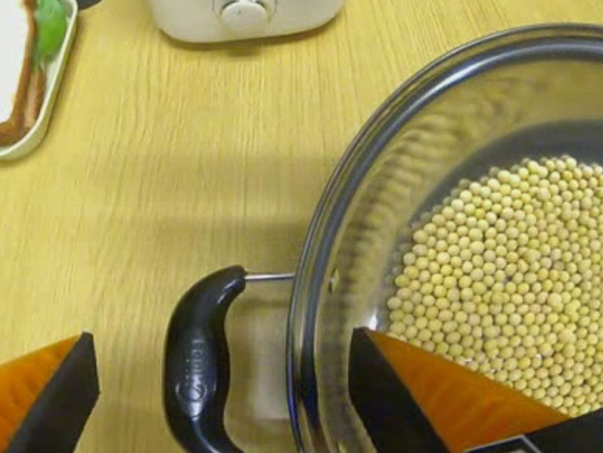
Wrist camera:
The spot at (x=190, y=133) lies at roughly 26 cm from the camera.
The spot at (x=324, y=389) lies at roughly 15 cm from the camera.
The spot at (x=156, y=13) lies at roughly 26 cm from the camera.
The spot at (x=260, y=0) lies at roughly 24 cm from the camera.
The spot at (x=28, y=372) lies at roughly 12 cm from the camera.
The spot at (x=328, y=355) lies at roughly 17 cm from the camera.
